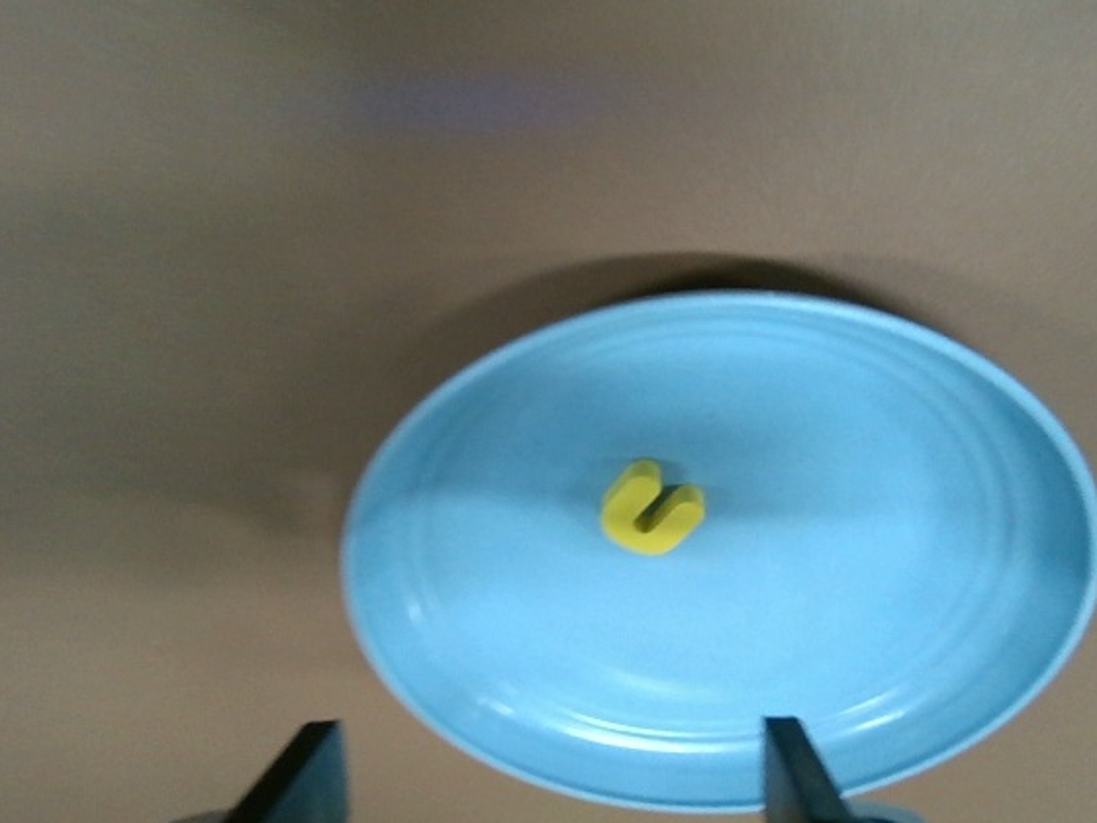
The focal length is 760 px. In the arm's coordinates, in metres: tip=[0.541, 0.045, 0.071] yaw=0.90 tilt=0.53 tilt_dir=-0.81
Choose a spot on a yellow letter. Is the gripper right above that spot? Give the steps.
Yellow letter: at (655, 510)
Where the gripper would land: (583, 529)
Gap right in the image ≈ 0.020 m
Gap up in the image ≈ 0.012 m
Image right, in the arm's axes = (cos(yaw), sin(yaw)) = (cos(0.90), sin(0.90)) = (0.622, 0.783)
Image up, in the arm's axes = (-sin(yaw), cos(yaw)) = (-0.783, 0.622)
Move = gap right × image right + gap up × image up = 0.020 × (0.622, 0.783) + 0.012 × (-0.783, 0.622) = (0.003, 0.023) m
Target = tip + move = (0.541, 0.045) + (0.003, 0.023) = (0.544, 0.068) m
Length of the move = √(0.003² + 0.023²) = 0.023 m
Lined up (within 0.02 m)? 0.023 ≥ 0.02, so no
